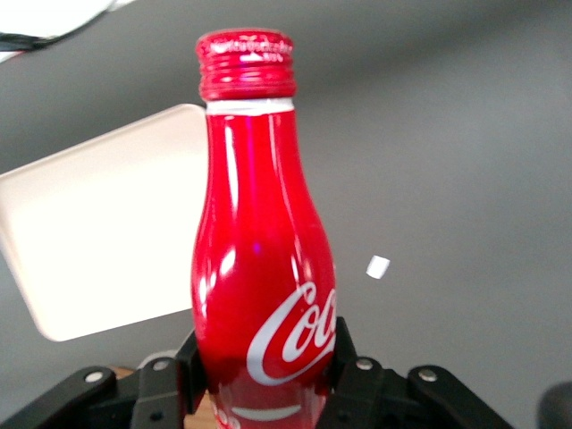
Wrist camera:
From the viewpoint of this photo, the bottle near (x=260, y=242) is ten centimetres away.
The range from the camera to pixel (x=147, y=56) is forty-five centimetres.
The range from the camera to pixel (x=133, y=123) is forty-six centimetres.
Pixel (x=419, y=173) sits forty-three centimetres from the camera.
The estimated depth of pixel (x=137, y=199) from the camera is forty-nine centimetres.
The difference in camera distance, pixel (x=458, y=132) minus pixel (x=289, y=298), is thirty-one centimetres.
